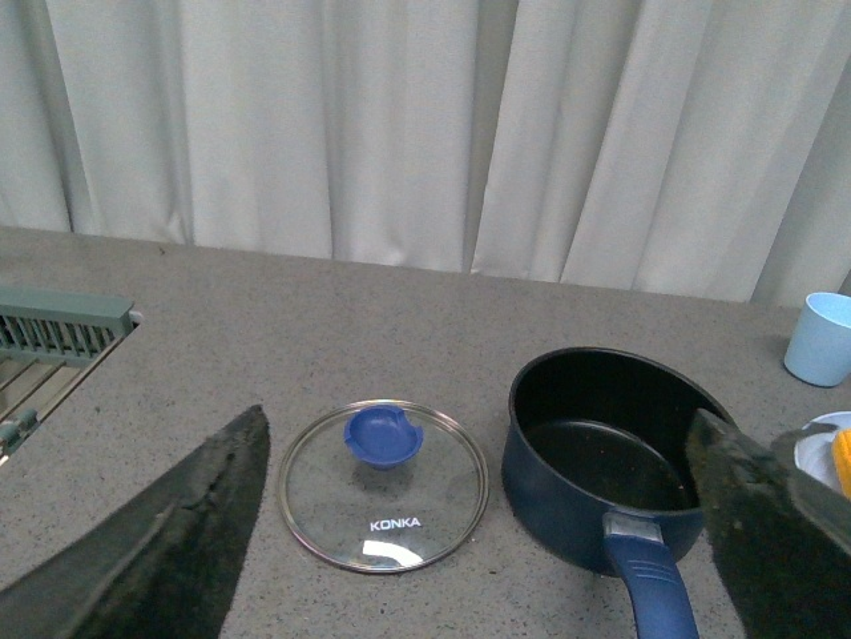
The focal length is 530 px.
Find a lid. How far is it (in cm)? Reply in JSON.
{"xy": [382, 482], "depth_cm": 42.5}
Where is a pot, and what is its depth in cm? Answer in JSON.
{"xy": [599, 482], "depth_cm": 43.8}
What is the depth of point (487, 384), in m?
0.543
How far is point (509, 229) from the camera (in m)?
0.693
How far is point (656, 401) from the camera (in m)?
0.449
